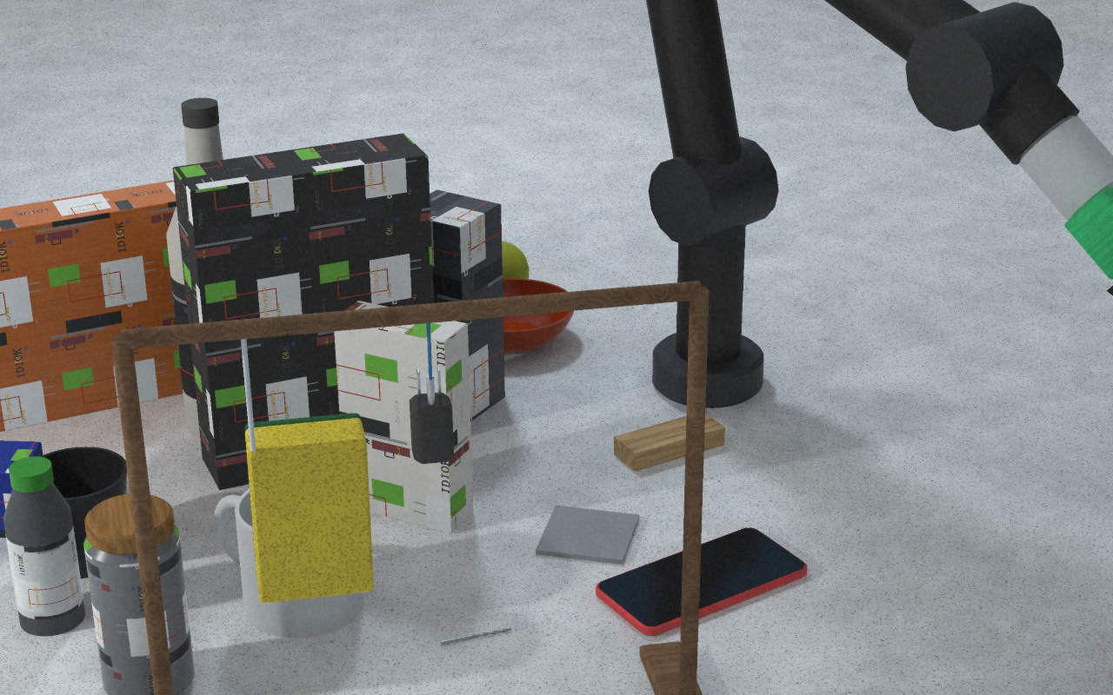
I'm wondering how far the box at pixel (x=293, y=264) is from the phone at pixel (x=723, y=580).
Taking depth into account, the phone at pixel (x=723, y=580) and the box at pixel (x=293, y=264) are 43 cm apart.

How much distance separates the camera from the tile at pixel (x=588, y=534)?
The photo places the tile at pixel (x=588, y=534) at a depth of 152 cm.

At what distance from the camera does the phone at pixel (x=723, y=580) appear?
From the viewpoint of this photo, the phone at pixel (x=723, y=580) is 145 cm away.

